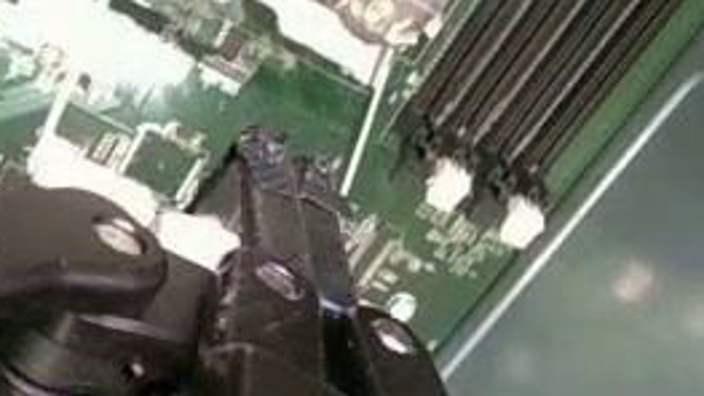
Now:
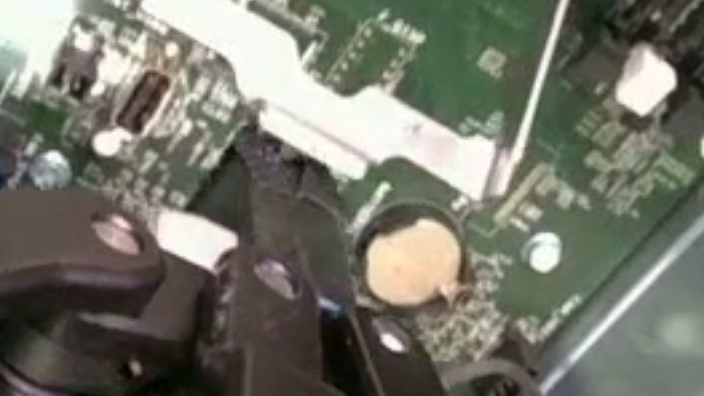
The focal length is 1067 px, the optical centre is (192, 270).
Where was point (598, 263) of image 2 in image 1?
[447, 314]
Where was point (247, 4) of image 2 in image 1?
[145, 133]
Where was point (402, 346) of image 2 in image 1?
on the gripper
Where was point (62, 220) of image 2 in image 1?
on the gripper
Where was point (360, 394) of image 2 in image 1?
on the gripper
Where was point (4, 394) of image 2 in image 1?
on the gripper
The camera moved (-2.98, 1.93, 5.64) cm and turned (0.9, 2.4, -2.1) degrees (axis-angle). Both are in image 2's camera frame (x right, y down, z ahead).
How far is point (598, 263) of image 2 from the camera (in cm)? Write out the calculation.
Match in image 1: (447, 314)
Lens distortion: small
Corrected for the turn = (447, 314) rotated by (-0.9, -2.4, 2.1) degrees = (398, 339)
Parallax in x = 398 − 598 = -200 px
Pixels from centre = 398 − 192 = 206 px
Depth = (focal length × move right − pixels from centre × move ahead) ÷ parallax = (1067 × (-2.98) − 206 × 5.64) ÷ (-200) = (-3179.66 − 1161.84) ÷ (-200) = -4341.5 ÷ (-200) = 21.7 cm
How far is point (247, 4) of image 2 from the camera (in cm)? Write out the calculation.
Match in image 1: (145, 133)
Lens distortion: small
Corrected for the turn = (145, 133) rotated by (-0.9, -2.4, 2.1) degrees = (105, 147)
Parallax in y = 147 − 4 = 143 px
Pixels from centre = 147 − 270 = -123 px
Depth = (focal length × move down − pixels from centre × move ahead) ÷ parallax = (1067 × 1.93 − (-123) × 5.64) ÷ 143 = (2059.31 − (-693.72)) ÷ 143 = 2753.03 ÷ 143 = 19.3 cm
